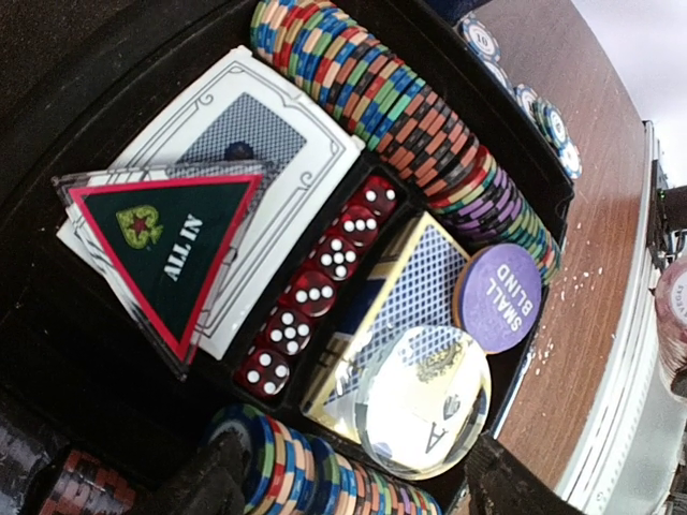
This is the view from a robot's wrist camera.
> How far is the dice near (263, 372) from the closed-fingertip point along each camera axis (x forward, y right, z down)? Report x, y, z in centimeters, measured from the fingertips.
[2.0, -3.1, -1.9]
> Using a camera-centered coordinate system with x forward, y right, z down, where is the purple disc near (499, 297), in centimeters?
[14.2, 6.1, 1.2]
